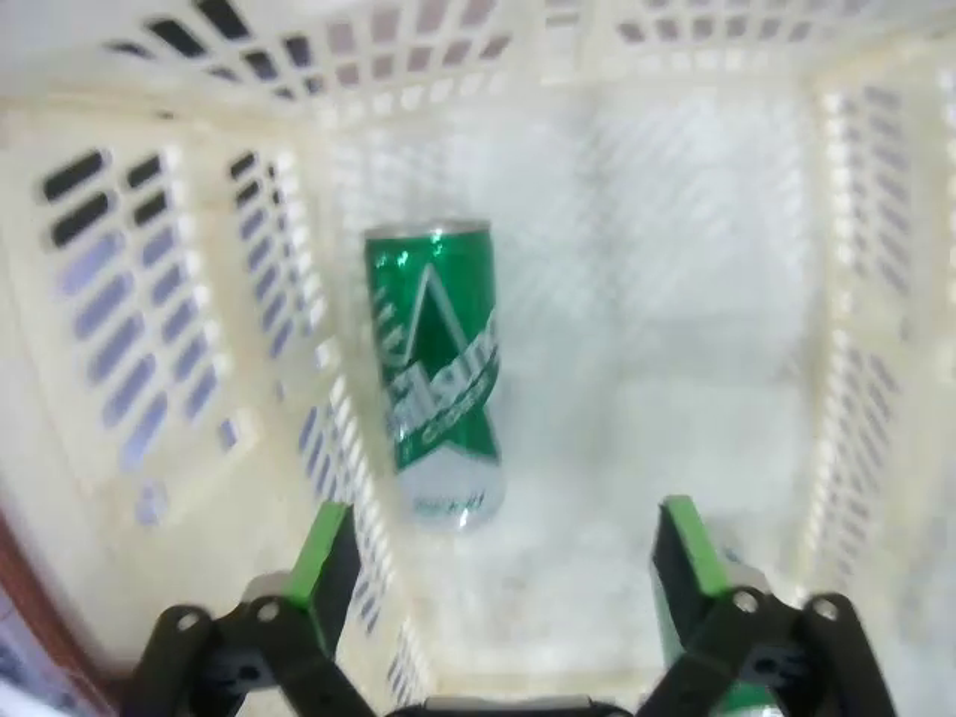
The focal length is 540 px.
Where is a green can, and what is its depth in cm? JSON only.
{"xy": [436, 368], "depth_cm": 20.4}
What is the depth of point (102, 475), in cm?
10.3
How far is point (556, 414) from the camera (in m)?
0.259
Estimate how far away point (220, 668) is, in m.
0.083
